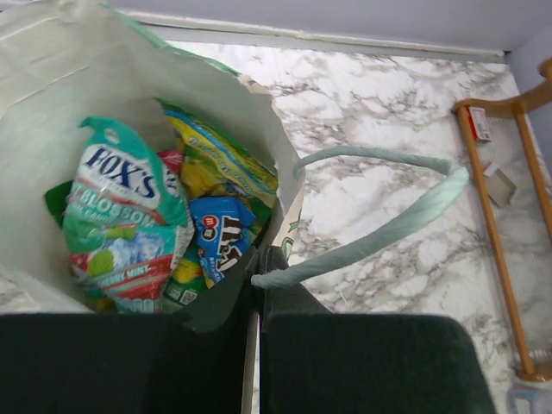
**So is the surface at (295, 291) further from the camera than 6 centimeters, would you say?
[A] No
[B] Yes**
[B] Yes

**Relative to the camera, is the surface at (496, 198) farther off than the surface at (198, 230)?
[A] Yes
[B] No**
[A] Yes

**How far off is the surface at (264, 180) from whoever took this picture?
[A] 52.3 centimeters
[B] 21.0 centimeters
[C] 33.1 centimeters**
[B] 21.0 centimeters

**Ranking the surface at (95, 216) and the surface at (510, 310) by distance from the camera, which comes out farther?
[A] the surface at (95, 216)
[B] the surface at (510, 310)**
[B] the surface at (510, 310)

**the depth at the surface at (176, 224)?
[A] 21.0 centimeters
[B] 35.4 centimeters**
[A] 21.0 centimeters

